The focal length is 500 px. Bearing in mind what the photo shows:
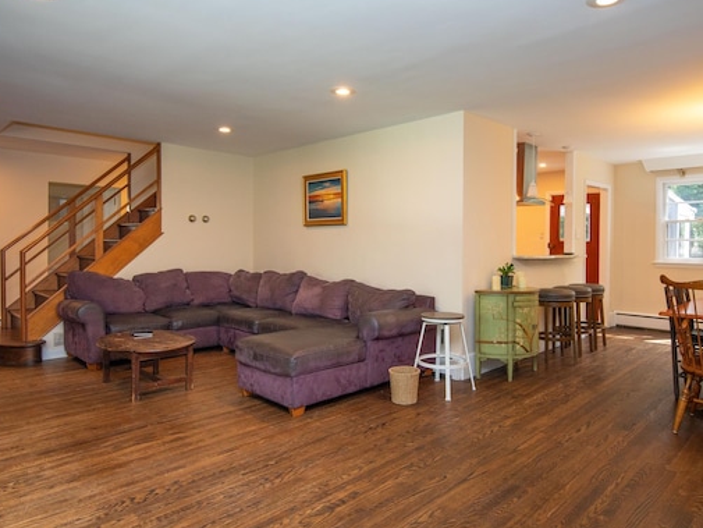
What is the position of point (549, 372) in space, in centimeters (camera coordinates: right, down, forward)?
(192, 105, 471)

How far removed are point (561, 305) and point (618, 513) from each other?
3187 mm

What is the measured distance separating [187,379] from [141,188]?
3.68m

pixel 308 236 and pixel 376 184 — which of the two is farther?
pixel 308 236

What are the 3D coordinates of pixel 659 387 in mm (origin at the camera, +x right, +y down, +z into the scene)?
(2632, 1060, 4107)

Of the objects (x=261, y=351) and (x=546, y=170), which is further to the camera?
(x=546, y=170)

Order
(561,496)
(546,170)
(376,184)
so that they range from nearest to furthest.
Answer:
(561,496) → (376,184) → (546,170)

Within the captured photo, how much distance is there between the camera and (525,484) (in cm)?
249

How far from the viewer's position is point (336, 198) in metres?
5.76

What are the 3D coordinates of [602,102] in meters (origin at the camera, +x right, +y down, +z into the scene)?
(2.13, -1.37, 4.12)

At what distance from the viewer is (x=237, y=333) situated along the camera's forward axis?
18.1 ft

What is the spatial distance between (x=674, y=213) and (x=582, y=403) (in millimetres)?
4495

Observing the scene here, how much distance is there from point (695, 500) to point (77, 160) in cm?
815

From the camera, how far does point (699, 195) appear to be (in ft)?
21.6

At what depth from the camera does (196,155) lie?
6.61m

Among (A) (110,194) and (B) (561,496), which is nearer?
(B) (561,496)

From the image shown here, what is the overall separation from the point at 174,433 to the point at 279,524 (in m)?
1.35

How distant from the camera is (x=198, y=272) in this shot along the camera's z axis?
644cm

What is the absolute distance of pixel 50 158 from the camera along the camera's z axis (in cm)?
733

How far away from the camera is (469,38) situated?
2884 millimetres

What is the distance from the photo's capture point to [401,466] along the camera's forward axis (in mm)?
2726

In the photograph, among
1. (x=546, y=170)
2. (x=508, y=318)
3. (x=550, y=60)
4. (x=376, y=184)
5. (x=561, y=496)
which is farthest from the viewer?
(x=546, y=170)

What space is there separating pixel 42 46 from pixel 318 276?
3.58 meters
